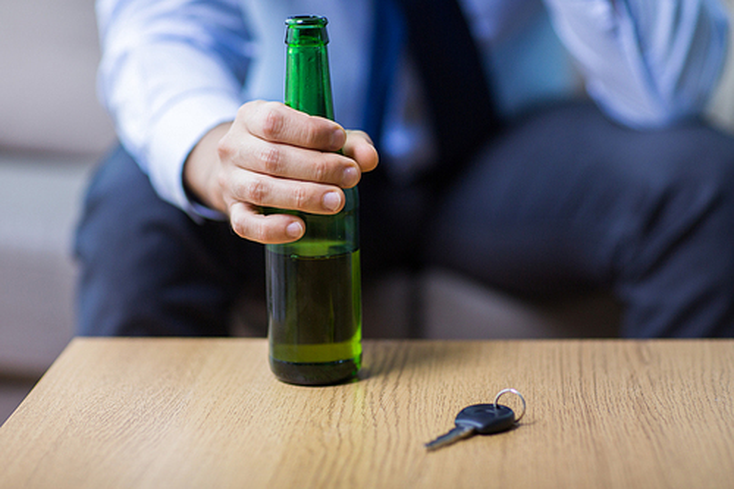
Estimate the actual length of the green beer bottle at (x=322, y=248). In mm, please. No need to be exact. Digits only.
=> 231
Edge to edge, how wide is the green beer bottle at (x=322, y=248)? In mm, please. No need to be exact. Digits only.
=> 57
